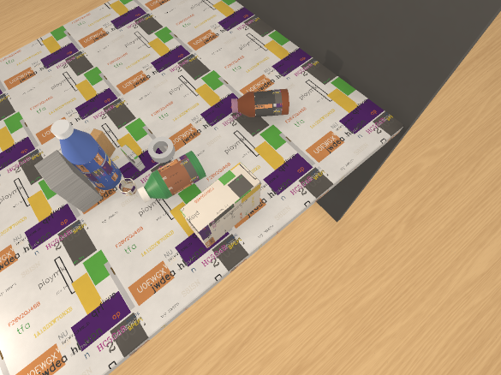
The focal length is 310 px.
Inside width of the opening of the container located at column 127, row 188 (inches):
1.2
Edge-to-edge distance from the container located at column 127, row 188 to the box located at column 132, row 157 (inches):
1.1
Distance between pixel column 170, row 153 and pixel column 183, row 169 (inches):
3.3
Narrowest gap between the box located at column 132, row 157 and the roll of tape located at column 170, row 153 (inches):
0.9
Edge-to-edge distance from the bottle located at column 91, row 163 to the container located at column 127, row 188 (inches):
0.6
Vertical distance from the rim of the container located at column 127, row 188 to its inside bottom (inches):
0.8
